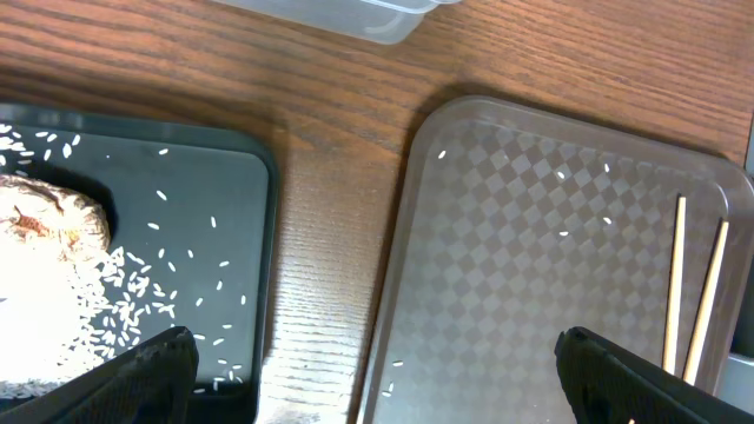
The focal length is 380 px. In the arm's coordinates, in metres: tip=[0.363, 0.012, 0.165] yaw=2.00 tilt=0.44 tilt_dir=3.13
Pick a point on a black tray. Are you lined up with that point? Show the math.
Black tray: pixel (242, 177)
Where the gripper would land: (329, 245)
Error right in the picture ≈ -0.057 m
Error up in the picture ≈ 0.047 m
Picture right, in the arm's axes = (cos(yaw), sin(yaw)) = (cos(2.00), sin(2.00)) = (-0.416, 0.909)
Picture up, in the arm's axes = (-sin(yaw), cos(yaw)) = (-0.909, -0.416)
Move = error right × picture right + error up × picture up = -0.057 × (-0.416, 0.909) + 0.047 × (-0.909, -0.416) = (-0.019, -0.071) m
Goal = tip + move = (0.363, 0.012) + (-0.019, -0.071) = (0.344, -0.059) m
Distance to move = √((-0.019)² + (-0.071)²) = 0.073 m
Lined up (within 0.02 m)? 0.073 ≥ 0.02, so no
